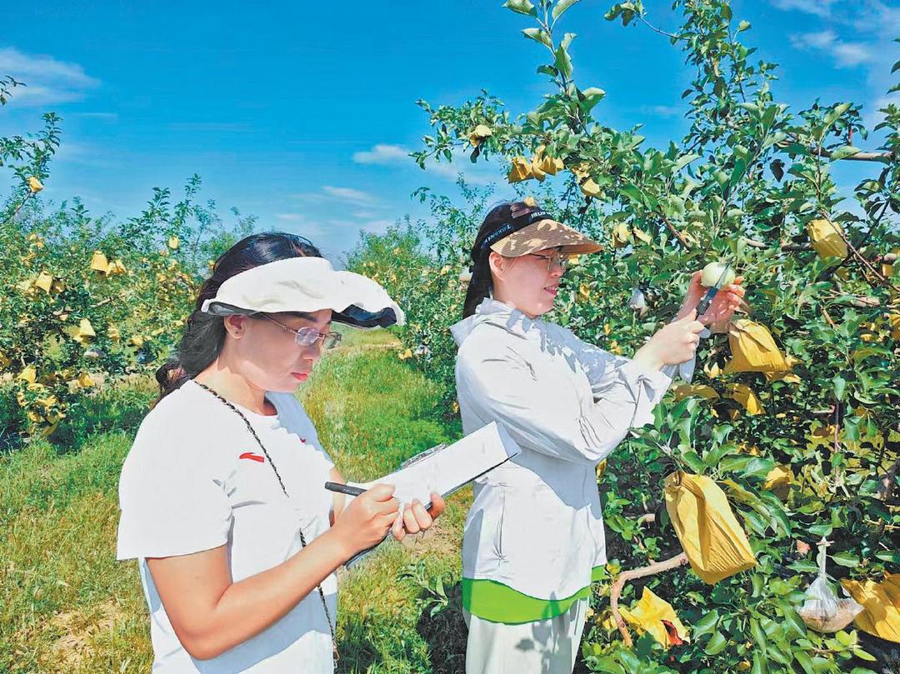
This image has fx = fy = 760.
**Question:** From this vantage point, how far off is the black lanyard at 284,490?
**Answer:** 108.1 centimeters

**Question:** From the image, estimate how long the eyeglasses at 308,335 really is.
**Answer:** 12.4 centimeters

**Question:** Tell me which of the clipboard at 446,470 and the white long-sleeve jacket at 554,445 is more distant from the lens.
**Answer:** the white long-sleeve jacket

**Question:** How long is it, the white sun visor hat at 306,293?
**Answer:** 26.0 centimeters

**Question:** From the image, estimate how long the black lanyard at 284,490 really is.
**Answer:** 48.3 centimeters

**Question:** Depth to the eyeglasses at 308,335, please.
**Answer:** 109.2 centimeters

